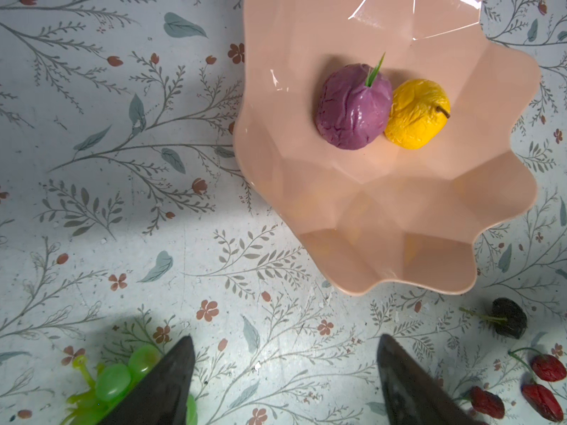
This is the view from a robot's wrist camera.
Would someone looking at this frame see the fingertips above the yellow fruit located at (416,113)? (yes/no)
No
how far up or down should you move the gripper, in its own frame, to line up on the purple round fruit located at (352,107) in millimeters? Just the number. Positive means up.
74
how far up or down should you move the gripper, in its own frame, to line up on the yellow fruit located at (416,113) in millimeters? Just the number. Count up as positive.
68
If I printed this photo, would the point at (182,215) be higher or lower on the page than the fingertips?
Higher
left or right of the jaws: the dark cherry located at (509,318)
right
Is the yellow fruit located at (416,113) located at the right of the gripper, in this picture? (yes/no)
Yes
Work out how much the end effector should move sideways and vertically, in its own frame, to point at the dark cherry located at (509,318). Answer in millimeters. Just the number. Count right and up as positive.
(225, -106)
